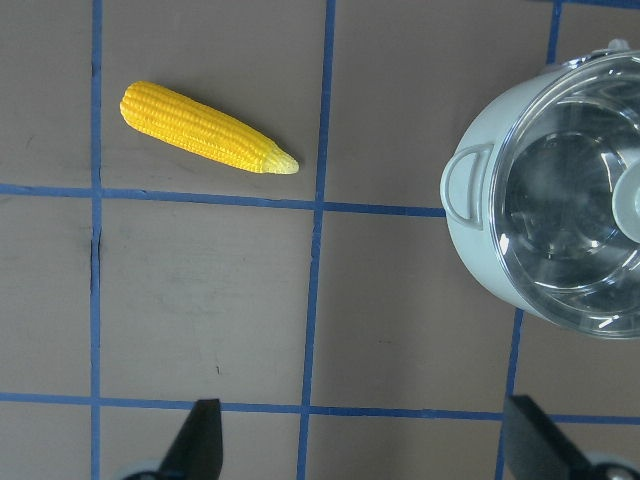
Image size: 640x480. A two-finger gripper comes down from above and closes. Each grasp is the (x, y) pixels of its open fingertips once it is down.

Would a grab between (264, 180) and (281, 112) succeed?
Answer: No

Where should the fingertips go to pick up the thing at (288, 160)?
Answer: [[203, 167], [228, 104]]

